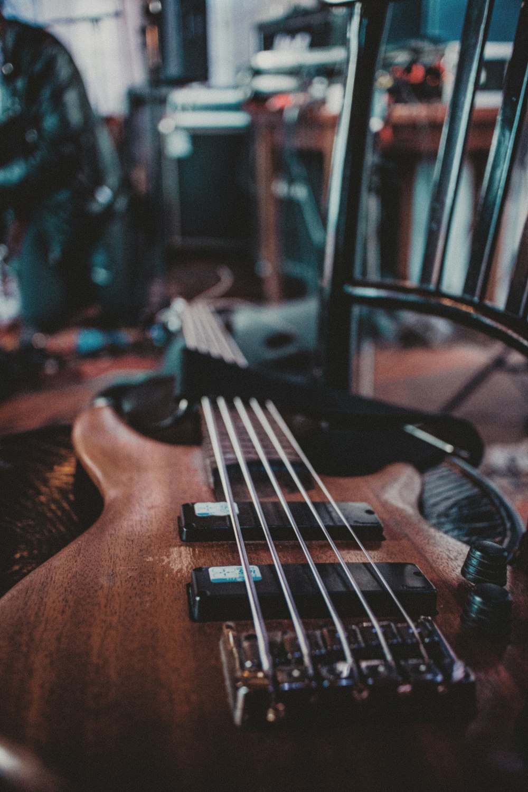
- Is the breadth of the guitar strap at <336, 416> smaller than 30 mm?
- No
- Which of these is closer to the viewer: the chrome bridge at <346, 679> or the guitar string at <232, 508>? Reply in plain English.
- It looks like the chrome bridge is nearer.
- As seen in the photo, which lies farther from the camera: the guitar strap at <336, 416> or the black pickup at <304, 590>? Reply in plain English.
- The guitar strap is more distant.
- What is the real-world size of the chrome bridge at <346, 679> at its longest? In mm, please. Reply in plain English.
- 92 mm end to end.
